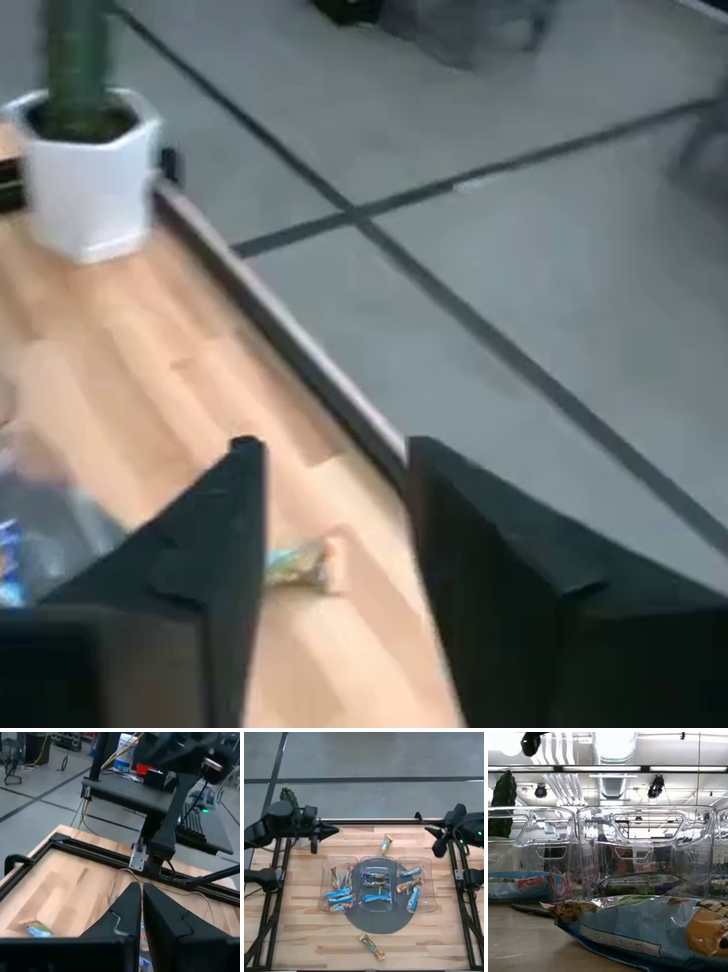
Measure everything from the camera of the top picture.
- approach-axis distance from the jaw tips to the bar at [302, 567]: 0.307 m
